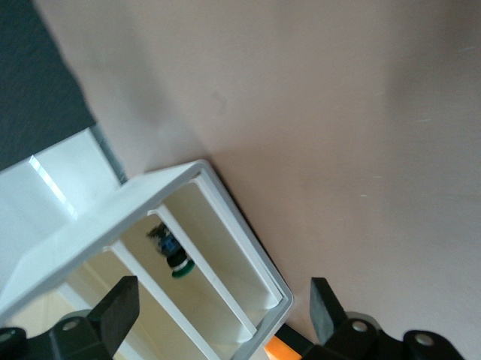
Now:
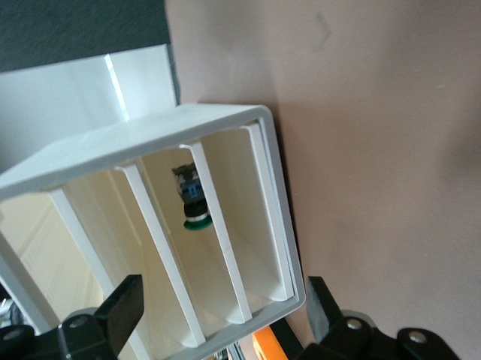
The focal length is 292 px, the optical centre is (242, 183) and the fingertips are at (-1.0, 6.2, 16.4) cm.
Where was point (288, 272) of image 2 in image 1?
[271, 281]
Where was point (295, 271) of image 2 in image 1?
[276, 277]
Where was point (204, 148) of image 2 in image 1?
[168, 207]
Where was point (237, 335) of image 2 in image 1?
[251, 350]
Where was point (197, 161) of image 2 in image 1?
[166, 218]
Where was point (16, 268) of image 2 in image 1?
out of view
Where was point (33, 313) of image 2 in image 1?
out of view
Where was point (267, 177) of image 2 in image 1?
[225, 213]
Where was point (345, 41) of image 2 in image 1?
[236, 105]
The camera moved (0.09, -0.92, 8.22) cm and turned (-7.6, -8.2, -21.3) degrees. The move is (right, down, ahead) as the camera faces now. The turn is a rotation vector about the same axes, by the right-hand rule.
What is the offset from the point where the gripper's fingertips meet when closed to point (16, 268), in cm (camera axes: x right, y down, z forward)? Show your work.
Same point in image 1: out of view, so can't triangulate
Depth by eye ~ 27.4 cm
Right of the camera ~ -21.4 cm
Down from the camera ~ 8.1 cm
Offset = (right, down, depth) - fingertips = (-21.4, 8.1, 27.4) - (-1.0, 6.2, 16.4) = (-20.4, 1.9, 11.0) cm
Between the fingers? no
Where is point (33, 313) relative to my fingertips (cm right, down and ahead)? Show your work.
Same point in image 1: out of view, so can't triangulate
Depth by eye ~ 28.5 cm
Right of the camera ~ -20.7 cm
Down from the camera ~ 12.8 cm
Offset = (right, down, depth) - fingertips = (-20.7, 12.8, 28.5) - (-1.0, 6.2, 16.4) = (-19.7, 6.6, 12.1) cm
Between the fingers? no
